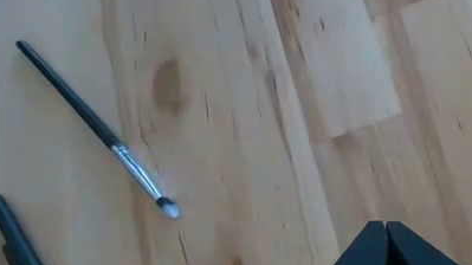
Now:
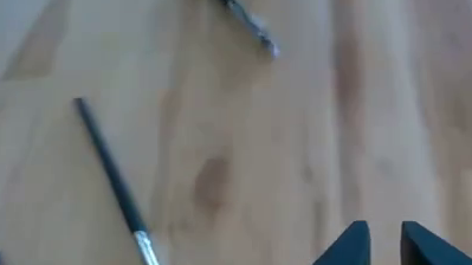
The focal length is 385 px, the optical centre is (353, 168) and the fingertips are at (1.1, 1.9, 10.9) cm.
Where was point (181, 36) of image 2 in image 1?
out of view
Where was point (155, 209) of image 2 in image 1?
[124, 122]
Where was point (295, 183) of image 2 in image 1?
[243, 62]
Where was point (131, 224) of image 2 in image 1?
[106, 140]
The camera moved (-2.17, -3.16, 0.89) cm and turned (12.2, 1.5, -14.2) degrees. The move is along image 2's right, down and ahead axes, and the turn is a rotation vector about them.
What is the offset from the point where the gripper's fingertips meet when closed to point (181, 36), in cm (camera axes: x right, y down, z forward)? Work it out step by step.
Same point in image 1: out of view, so can't triangulate
Depth by eye ≈ 24.4 cm
Right of the camera ≈ -11.0 cm
Down from the camera ≈ -8.5 cm
From the fingertips = (right, down, depth) − fingertips = (-11.0, -8.5, 24.4) − (1.1, 1.9, 10.9) = (-12.1, -10.4, 13.5) cm
Between the fingers? no
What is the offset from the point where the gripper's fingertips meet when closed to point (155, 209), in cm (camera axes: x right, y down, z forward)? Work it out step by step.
Same point in image 1: (124, 122)
Lens distortion: small
With the camera's turn undone = (124, 122) rotated by (-12.2, -1.5, 14.2) degrees = (123, 147)
Disparity in y = 147 − 209 = -62 px
Pixels from centre = 147 − 168 = -21 px
Depth = (focal length × move down − pixels from centre × move ahead) ÷ disparity = (385 × (-3.16) − (-21) × 0.89) ÷ (-62) = (-1216.6 − (-18.69)) ÷ (-62) = -1197.91 ÷ (-62) = 19.3 cm
Right of the camera = (x − centre x) × depth ÷ focal length = (155 − 353) × 19.3 ÷ 385 = -9.9 cm
Down from the camera = (y − centre y) × depth ÷ focal length = (209 − 168) × 19.3 ÷ 385 = 2.1 cm
From the fingertips = (right, down, depth) − fingertips = (-9.9, 2.1, 19.3) − (1.1, 1.9, 10.9) = (-11.0, 0.2, 8.4) cm
Between the fingers? no
